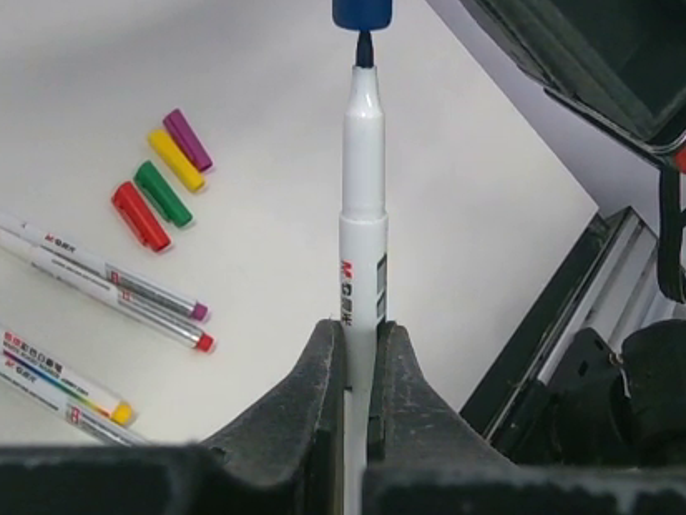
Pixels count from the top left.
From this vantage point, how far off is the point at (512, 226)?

The point at (512, 226) lies at roughly 0.551m from the camera.

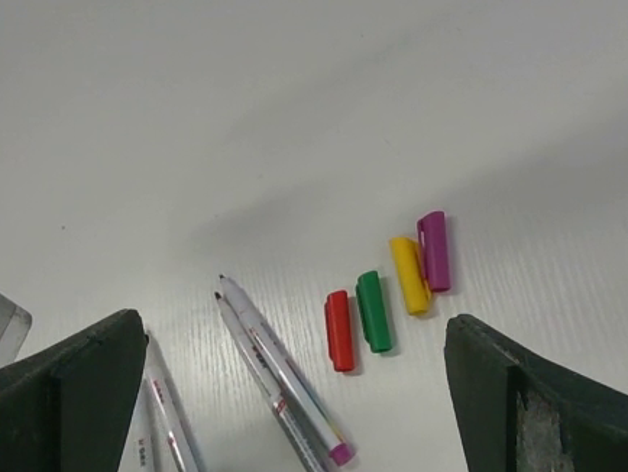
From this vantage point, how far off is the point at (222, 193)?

The point at (222, 193) lies at roughly 0.370m from the camera.

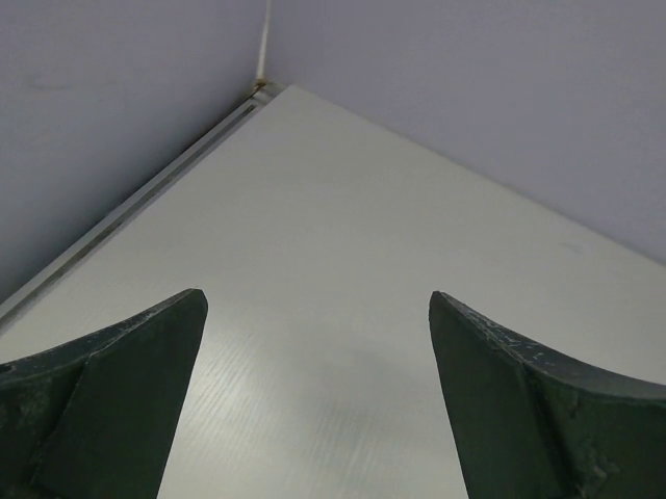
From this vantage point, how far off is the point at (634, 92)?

The point at (634, 92) lies at roughly 0.491m from the camera.

